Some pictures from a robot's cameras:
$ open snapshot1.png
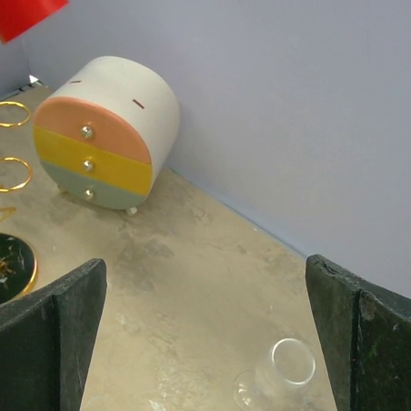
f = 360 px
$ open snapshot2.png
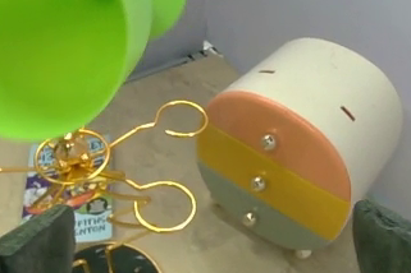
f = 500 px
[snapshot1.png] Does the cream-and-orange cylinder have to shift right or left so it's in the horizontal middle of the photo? Right.
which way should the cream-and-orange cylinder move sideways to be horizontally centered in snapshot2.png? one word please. Left.
